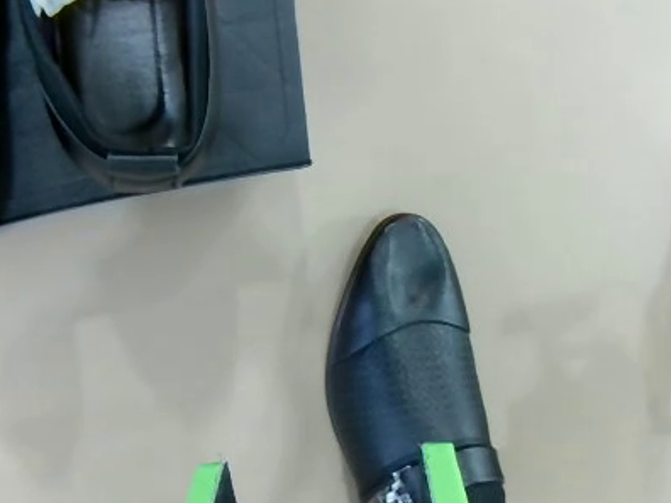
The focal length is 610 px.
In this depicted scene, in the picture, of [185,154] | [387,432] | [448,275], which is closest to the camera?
[185,154]

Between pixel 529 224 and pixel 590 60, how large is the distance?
0.141 metres

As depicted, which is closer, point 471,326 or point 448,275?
point 448,275

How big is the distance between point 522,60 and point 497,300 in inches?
6.80

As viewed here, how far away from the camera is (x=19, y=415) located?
0.335 meters

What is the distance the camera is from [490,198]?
0.411m

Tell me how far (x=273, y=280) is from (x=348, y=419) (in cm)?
9.6

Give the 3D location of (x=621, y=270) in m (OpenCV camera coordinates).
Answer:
(0.223, 0.011, 0.446)

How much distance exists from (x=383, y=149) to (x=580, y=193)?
15.7 centimetres

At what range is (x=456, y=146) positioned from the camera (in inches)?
15.83

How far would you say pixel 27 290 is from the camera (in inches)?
13.16

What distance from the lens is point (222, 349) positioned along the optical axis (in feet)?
1.207

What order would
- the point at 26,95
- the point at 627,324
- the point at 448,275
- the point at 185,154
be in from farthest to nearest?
the point at 627,324 > the point at 448,275 > the point at 26,95 > the point at 185,154

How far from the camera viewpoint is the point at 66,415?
0.343 meters

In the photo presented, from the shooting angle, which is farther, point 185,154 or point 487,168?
point 487,168

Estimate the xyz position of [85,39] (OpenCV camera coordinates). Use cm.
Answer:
(-11.1, -9.8, 25.1)

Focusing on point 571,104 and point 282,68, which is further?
point 571,104

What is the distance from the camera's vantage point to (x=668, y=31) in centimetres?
45.1

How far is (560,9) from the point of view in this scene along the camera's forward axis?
42.0 centimetres

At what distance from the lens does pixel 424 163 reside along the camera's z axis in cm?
39.7

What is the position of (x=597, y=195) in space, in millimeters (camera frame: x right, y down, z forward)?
(197, -45, 436)

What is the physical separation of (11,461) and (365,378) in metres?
0.231

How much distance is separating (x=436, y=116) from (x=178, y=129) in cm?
20.9
